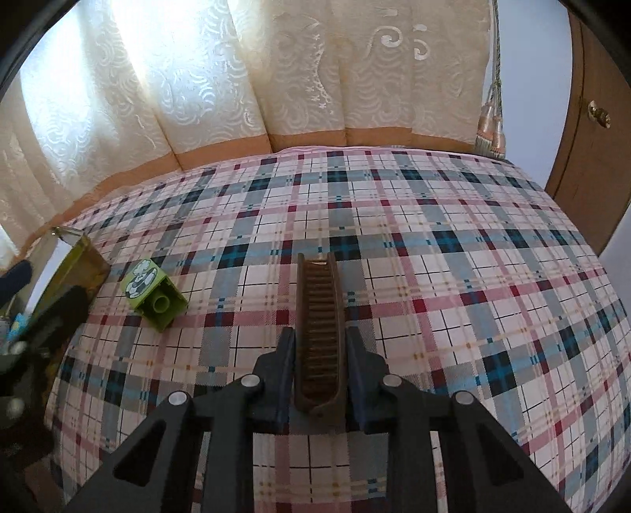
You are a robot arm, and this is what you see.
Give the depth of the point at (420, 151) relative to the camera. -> The point at (420, 151) sits about 27.9 cm away.
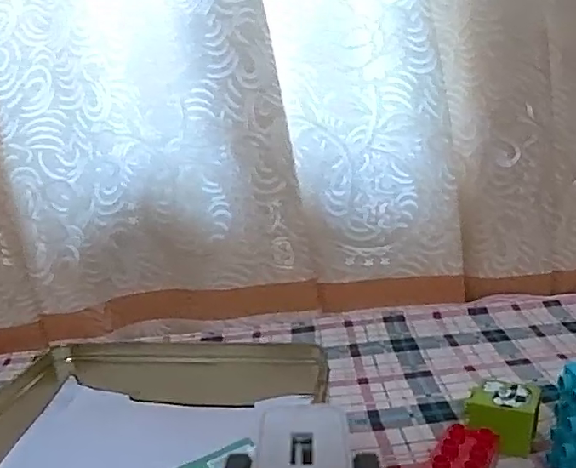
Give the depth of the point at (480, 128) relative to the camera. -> The point at (480, 128) sits about 46.9 cm away.
